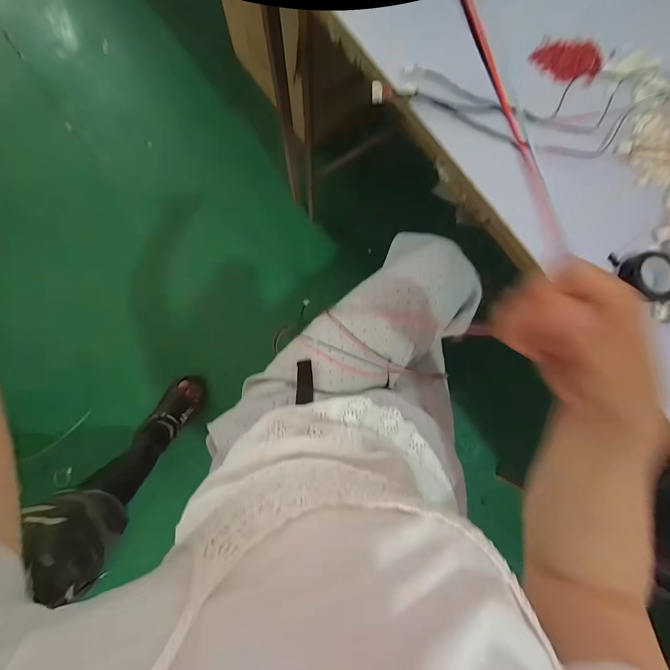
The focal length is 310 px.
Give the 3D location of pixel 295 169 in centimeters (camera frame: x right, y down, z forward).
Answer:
(-12.6, -53.1, 99.4)

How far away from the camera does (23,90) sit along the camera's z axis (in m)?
1.13

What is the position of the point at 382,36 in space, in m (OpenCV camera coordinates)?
(0.156, -0.987, 1.023)

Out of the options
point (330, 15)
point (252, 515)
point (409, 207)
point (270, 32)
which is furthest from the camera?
point (409, 207)

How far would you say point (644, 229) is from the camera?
40.0 centimetres

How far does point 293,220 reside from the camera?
114.4 centimetres

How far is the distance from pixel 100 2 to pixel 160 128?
1.968ft

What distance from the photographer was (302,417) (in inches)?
15.65

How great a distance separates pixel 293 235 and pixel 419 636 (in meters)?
1.14

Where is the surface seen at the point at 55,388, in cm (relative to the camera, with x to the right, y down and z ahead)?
(-103.4, 19.7, 114.6)

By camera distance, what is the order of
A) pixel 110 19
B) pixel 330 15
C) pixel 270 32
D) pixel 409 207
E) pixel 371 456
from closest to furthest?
pixel 371 456, pixel 330 15, pixel 270 32, pixel 409 207, pixel 110 19

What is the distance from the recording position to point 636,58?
17.02 inches

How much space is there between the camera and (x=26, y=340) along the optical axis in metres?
1.07

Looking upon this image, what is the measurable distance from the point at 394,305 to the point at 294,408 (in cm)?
21.1

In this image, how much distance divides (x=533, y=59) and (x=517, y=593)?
60.6 centimetres

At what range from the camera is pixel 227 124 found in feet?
3.96

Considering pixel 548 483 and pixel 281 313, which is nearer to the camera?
pixel 548 483

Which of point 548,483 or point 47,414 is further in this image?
point 47,414

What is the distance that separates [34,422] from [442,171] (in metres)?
1.48

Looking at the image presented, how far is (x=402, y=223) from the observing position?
1.12 metres

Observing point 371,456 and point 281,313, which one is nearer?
point 371,456

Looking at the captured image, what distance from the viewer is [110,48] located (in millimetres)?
1237

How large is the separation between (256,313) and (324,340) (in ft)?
2.35
